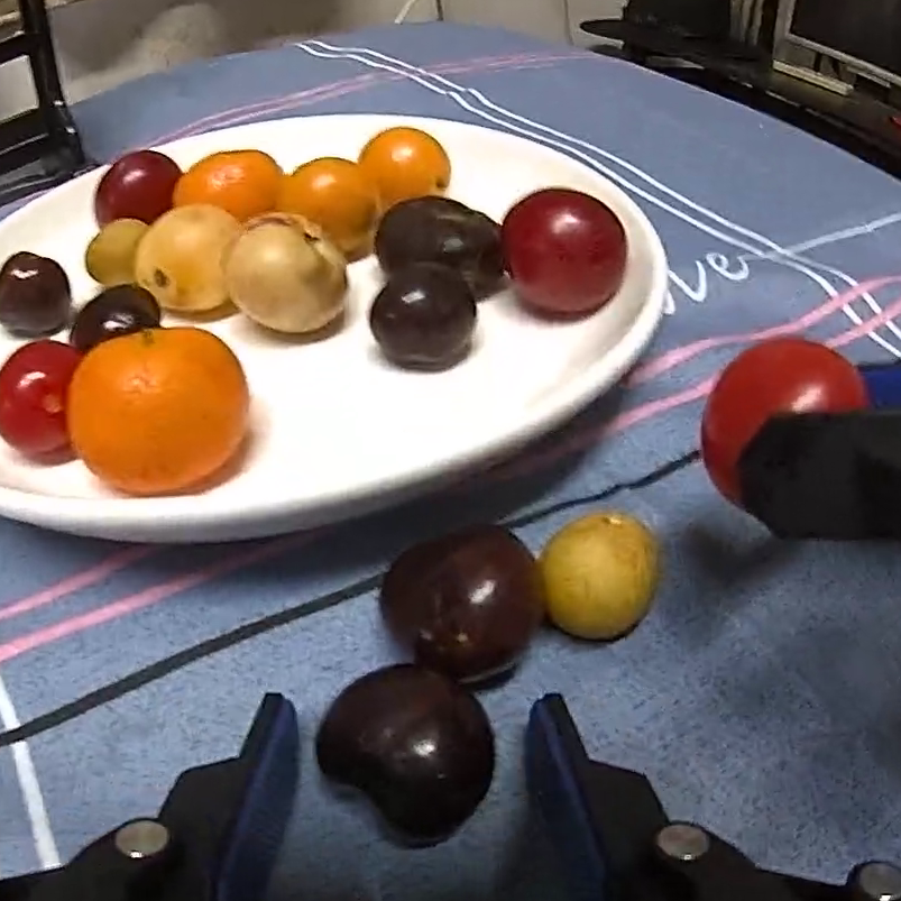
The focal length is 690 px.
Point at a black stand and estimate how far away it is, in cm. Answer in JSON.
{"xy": [39, 9], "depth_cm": 25.9}
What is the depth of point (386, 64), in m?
0.406
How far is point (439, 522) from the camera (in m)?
0.163
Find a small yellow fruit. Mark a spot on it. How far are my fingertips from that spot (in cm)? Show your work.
Where the fingertips would meet: at (408, 713), depth ≈ 13.1 cm
Small yellow fruit: at (598, 575), depth ≈ 13.0 cm
Forward = object depth - fingertip depth = 13.0 - 13.1 = -0.1 cm
Right of the fingertips ≈ 3.7 cm
Down from the fingertips ≈ -2.7 cm
Straight-line distance = √(forward² + right² + down²) = √((-0.1)² + 3.7² + (-2.7)²) = 4.6 cm
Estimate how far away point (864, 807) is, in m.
0.112
